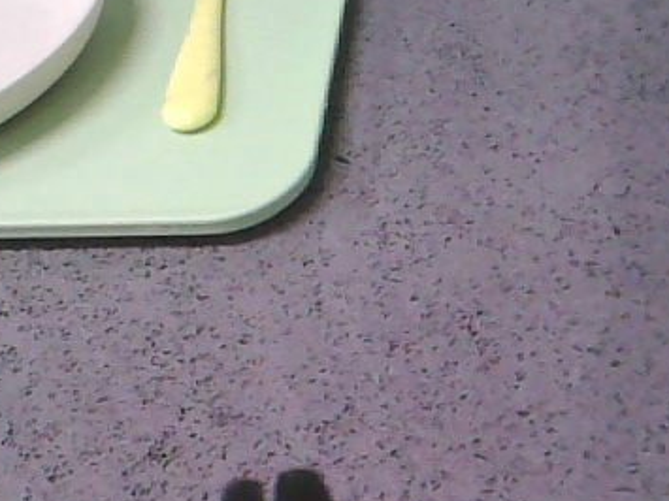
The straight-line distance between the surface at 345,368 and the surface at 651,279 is 9.4 centimeters.
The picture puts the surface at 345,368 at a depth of 27.6 centimeters.
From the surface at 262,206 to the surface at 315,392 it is 7.1 centimeters.
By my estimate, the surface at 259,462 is 25.7 centimeters from the camera.
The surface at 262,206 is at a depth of 30.9 centimeters.
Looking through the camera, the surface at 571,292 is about 28.5 centimeters away.
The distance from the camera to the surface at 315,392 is 27.1 centimeters.
